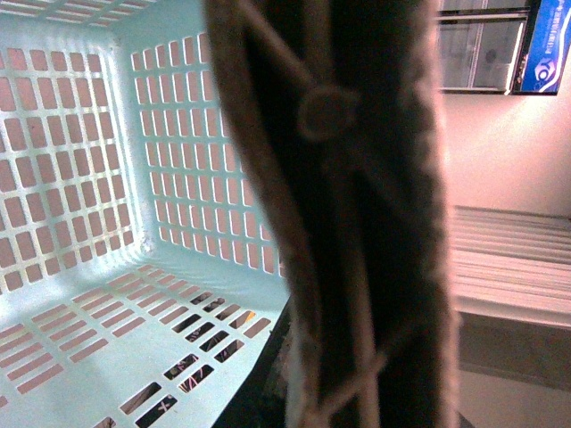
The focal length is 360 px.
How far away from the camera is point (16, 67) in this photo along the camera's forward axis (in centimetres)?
24.5

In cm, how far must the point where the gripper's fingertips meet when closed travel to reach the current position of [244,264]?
21.8

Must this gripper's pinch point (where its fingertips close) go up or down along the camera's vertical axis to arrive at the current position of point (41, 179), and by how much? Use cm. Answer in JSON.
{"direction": "up", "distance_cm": 5.2}

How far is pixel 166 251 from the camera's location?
1.152ft

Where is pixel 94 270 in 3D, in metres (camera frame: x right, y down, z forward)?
(-0.168, 0.045, 0.313)

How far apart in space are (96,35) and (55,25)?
0.098 feet

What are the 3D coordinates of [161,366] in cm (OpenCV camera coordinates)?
(-8.1, 9.8, 23.4)

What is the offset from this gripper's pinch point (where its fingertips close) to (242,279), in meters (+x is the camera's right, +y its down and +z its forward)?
(-0.046, 0.031, 0.207)

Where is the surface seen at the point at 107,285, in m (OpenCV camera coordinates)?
(-0.157, 0.059, 0.313)

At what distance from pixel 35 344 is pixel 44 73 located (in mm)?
196

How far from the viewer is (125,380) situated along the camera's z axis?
225 millimetres

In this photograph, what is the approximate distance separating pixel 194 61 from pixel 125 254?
0.186 m

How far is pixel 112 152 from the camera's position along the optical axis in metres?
0.309

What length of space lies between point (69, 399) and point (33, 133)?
18.7 centimetres

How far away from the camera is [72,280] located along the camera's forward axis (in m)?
0.299

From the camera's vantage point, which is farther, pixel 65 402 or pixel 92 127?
pixel 92 127

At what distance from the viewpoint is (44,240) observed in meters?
0.278

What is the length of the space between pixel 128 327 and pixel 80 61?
0.684 feet

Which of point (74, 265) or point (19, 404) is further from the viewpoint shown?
point (74, 265)

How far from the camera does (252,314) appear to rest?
27.3 cm

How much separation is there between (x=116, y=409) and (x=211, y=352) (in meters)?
0.064

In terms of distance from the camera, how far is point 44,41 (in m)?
0.254

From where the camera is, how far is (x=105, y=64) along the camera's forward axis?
29.0 centimetres

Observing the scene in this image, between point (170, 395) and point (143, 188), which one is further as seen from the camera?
point (143, 188)
